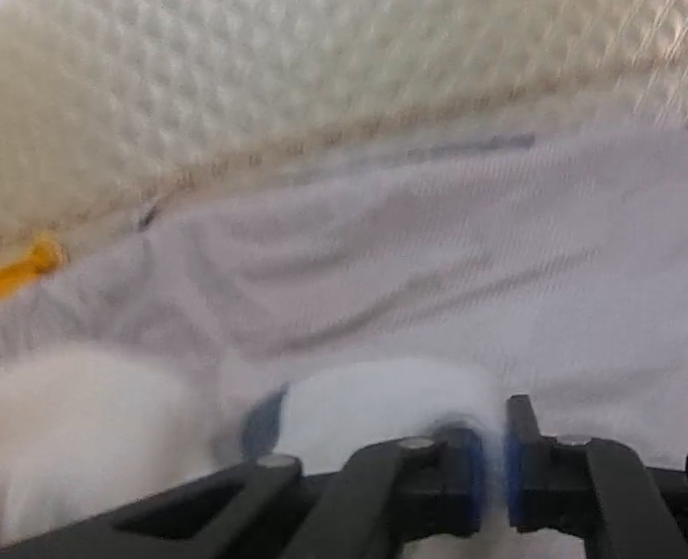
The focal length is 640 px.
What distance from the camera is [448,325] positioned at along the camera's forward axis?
560 mm

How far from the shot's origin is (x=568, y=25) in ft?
2.98

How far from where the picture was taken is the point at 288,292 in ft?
2.09

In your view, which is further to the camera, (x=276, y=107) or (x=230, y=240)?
(x=276, y=107)

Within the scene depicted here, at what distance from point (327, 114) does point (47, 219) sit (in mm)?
476

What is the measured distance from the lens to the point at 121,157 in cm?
93.6

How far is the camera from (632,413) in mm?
359

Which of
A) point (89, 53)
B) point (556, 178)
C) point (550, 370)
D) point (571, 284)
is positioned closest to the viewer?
point (550, 370)

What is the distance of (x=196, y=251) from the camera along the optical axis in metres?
0.65

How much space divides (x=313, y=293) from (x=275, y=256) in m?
0.06

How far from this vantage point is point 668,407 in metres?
0.35

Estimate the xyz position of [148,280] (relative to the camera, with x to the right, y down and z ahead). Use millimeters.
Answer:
(-206, 2, 649)

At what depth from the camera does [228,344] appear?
616mm

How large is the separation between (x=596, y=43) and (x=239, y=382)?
764 millimetres

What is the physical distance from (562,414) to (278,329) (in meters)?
0.31

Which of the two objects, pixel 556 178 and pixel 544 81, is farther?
pixel 544 81

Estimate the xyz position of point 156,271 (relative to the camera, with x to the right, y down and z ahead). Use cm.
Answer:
(-19.7, -0.7, 65.0)

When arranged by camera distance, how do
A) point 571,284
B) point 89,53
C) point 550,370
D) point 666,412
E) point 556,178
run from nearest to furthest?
point 666,412 → point 550,370 → point 571,284 → point 556,178 → point 89,53

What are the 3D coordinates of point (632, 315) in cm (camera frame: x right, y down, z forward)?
(22.8, 3.0, 47.4)

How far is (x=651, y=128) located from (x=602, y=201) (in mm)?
136

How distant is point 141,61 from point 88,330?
0.46 metres

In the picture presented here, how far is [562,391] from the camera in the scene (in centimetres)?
40.4

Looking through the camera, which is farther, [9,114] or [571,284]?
[9,114]
